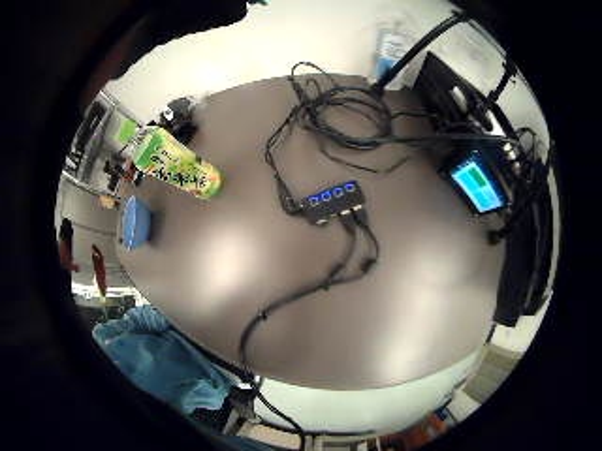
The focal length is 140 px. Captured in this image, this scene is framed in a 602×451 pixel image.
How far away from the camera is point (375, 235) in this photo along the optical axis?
192 mm

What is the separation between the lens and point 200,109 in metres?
0.346

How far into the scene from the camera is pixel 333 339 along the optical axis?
0.168 m

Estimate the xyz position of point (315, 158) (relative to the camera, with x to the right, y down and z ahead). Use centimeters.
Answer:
(1.7, -10.2, 23.7)

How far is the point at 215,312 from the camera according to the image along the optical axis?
0.673 feet

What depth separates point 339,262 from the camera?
194 mm

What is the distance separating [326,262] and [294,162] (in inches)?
6.90

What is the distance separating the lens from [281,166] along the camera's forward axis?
0.800 feet

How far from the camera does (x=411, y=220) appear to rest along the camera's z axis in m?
0.186

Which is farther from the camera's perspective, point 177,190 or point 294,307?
point 177,190

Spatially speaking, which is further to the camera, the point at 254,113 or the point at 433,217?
the point at 254,113

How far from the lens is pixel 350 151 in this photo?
0.751 ft

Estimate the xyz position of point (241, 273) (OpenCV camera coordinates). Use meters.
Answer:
(-0.105, 0.093, 0.212)

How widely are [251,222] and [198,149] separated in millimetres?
276

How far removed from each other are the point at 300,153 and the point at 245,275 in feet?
0.761

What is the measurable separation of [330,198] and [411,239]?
139mm

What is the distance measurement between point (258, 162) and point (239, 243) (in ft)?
0.492

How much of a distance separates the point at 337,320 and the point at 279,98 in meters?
0.473

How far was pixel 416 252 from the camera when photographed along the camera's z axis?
175 mm

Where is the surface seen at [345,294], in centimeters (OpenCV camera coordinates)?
(5.6, 11.0, 18.3)
